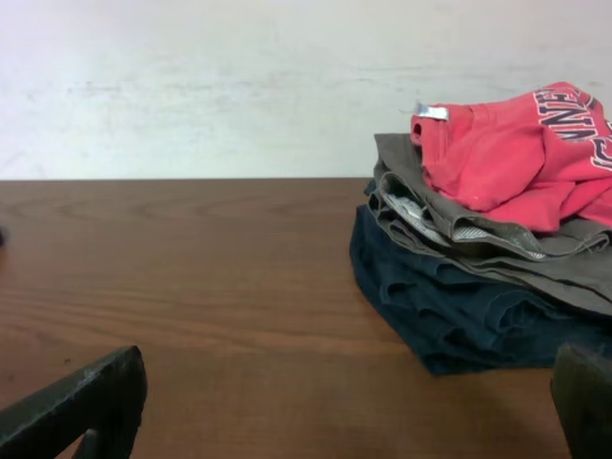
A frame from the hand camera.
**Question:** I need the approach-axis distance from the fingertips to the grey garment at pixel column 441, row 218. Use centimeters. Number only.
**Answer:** 21.3

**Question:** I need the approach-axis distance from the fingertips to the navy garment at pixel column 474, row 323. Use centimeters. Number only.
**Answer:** 17.4

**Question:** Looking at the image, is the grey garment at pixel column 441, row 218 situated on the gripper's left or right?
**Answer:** right

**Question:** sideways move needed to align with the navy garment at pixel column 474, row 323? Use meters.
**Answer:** 0.093 right

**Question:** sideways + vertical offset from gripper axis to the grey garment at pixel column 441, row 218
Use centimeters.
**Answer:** 7.0 right / 5.1 down

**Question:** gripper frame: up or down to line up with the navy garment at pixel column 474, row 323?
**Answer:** down

